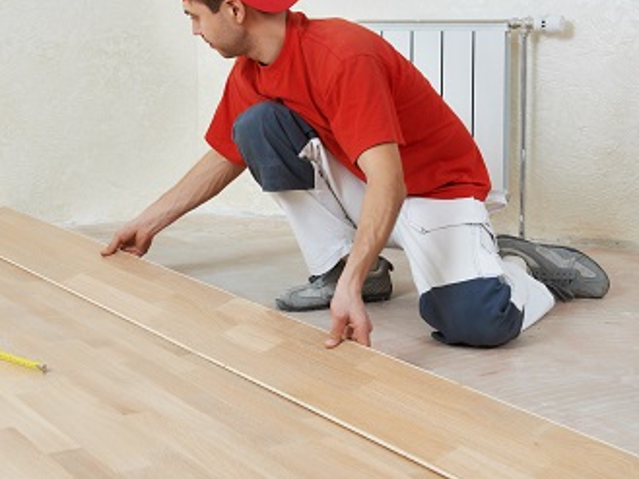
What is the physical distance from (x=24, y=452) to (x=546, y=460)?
0.88 meters

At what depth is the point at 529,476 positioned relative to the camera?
2.15 meters

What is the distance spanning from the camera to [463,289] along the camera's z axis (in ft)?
10.3

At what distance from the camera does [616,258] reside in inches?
163

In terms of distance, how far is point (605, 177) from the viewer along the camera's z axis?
4.32m

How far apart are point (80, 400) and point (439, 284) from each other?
1.00 metres

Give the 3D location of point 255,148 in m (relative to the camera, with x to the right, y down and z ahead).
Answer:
(-0.16, -0.23, 3.32)

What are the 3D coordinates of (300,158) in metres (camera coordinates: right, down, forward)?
(-0.05, -0.20, 3.33)

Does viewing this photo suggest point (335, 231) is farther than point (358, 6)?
No

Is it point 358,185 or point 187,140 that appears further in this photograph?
point 187,140

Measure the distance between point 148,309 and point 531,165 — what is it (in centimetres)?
166

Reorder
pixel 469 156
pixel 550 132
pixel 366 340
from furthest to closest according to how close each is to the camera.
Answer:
1. pixel 550 132
2. pixel 469 156
3. pixel 366 340

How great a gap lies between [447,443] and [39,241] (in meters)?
2.08

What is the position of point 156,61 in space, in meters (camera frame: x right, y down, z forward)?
(-0.60, -0.66, 4.87)

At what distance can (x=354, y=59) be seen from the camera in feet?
9.55

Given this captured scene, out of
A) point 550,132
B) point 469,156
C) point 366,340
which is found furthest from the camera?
point 550,132

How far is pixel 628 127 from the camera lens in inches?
167

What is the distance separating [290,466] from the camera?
224cm

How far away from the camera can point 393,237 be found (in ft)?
11.0

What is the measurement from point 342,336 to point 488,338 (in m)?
0.44

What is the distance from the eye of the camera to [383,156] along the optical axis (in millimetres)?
2838

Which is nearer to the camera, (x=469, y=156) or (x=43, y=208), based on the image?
(x=469, y=156)

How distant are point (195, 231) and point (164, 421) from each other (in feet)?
7.11
